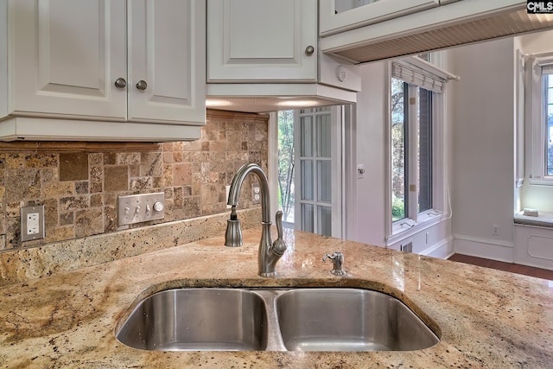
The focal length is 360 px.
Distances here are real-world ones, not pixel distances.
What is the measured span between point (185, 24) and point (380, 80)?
7.21 feet

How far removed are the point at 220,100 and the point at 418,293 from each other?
961 millimetres

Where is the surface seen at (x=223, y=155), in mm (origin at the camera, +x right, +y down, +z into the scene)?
(-260, -144, 1739)

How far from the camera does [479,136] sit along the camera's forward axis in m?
4.21

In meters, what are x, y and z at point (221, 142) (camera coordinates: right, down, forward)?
(-0.27, -0.21, 1.73)

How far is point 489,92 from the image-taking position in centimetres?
410

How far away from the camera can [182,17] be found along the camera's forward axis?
3.84 feet

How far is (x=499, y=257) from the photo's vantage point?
161 inches

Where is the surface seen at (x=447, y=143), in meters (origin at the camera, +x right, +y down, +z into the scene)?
(2.04, -0.49, 4.25)

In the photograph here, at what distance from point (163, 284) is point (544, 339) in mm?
1018

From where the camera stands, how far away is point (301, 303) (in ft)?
3.83

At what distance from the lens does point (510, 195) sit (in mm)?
4004

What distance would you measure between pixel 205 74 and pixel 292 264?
0.75 metres

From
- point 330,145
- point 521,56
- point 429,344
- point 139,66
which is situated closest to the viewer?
point 429,344

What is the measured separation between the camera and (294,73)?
125cm

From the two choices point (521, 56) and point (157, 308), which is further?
point (521, 56)

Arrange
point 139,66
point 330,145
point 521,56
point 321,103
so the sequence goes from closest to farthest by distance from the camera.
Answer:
point 139,66 → point 321,103 → point 330,145 → point 521,56

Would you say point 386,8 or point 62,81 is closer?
point 62,81

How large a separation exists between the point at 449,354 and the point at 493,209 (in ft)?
13.3

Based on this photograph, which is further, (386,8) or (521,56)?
(521,56)

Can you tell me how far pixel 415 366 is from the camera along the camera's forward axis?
2.24 feet

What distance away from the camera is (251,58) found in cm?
125

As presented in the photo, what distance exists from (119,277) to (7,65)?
0.68 m
